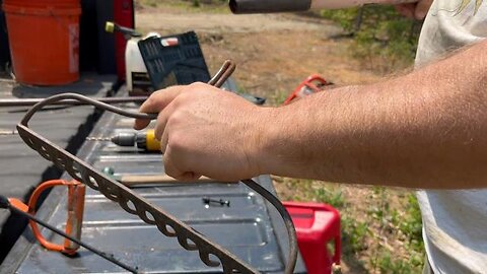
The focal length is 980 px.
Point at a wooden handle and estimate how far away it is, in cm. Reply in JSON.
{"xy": [162, 180], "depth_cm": 175.8}
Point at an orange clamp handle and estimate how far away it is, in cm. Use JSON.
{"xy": [72, 213], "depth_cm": 153.3}
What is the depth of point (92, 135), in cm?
202.3
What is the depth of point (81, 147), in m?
1.955
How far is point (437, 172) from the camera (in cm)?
117.8
